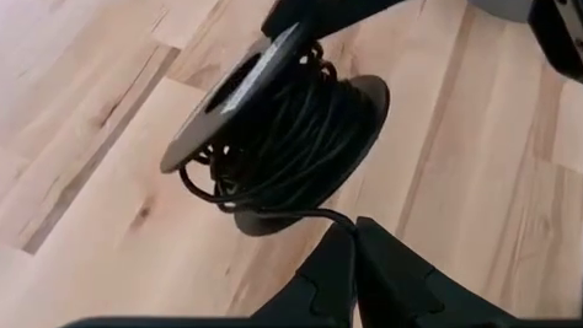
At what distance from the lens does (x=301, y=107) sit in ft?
0.381

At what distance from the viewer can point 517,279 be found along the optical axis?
11.19 inches

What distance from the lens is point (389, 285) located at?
68mm

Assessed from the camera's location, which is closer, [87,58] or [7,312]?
[7,312]

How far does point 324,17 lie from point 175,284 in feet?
0.731

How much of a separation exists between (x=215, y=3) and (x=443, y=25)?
226 mm

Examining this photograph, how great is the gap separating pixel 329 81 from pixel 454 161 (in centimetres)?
23.8

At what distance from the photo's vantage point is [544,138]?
337mm

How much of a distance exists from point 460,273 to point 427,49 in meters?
0.211

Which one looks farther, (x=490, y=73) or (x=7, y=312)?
(x=490, y=73)

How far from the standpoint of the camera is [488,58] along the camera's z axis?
37.6cm

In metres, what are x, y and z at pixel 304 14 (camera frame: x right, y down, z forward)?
(0.004, -0.044, 0.117)

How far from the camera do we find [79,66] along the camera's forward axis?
1.155 feet

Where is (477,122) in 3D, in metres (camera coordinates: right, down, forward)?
(0.164, -0.037, 0.343)

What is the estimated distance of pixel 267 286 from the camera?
278 millimetres

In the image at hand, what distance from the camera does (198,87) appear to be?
0.347 m

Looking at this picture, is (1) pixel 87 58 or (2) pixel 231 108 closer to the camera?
(2) pixel 231 108

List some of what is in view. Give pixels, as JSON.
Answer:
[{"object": "thin black cord", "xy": [283, 141]}]
